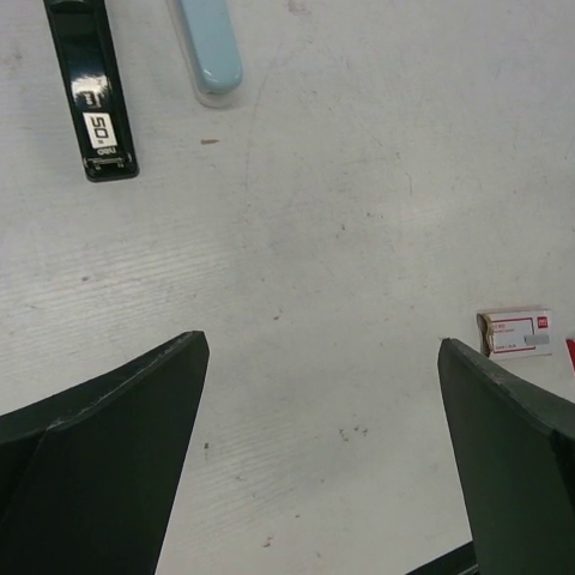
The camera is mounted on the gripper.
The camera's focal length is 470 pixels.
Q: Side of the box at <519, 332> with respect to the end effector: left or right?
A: right
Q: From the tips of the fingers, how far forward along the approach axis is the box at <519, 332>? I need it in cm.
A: approximately 13.9 centimeters
